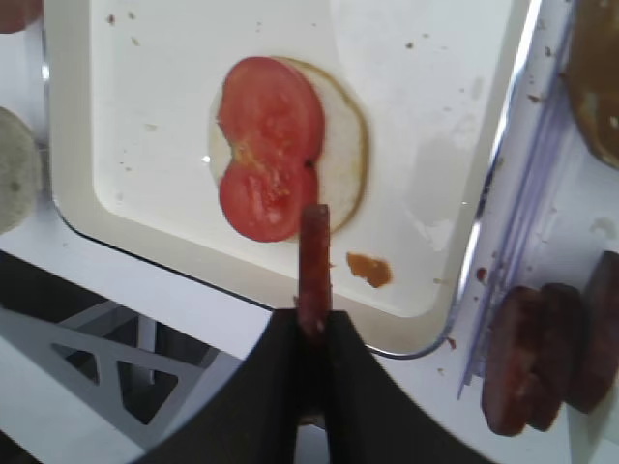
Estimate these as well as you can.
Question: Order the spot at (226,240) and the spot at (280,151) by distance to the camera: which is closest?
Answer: The spot at (280,151) is the nearer one.

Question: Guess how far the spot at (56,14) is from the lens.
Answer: It's 26.8 centimeters away.

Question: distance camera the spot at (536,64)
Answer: I'd say 19.7 centimeters.

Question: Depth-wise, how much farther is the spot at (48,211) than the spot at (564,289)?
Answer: The gap is 15.9 centimeters.

